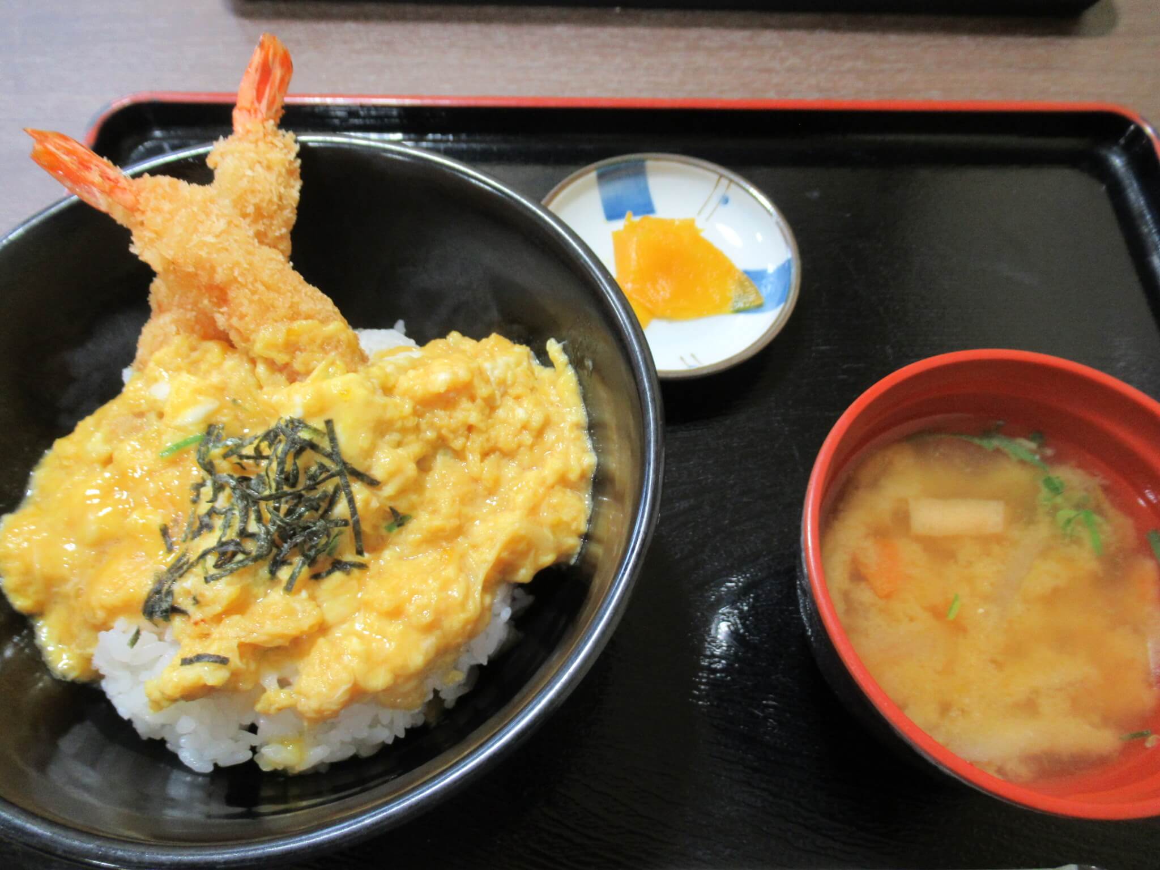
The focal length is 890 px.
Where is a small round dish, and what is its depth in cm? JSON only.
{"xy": [718, 224], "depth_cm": 34.7}
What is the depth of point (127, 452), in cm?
23.4
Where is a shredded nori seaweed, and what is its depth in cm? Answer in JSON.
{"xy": [264, 508], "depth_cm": 21.9}
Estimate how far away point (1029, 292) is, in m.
0.339
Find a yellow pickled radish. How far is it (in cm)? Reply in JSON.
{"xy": [678, 272], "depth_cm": 33.4}
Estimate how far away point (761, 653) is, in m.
0.267
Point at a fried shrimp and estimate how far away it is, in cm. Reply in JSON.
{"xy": [210, 260], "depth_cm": 24.2}
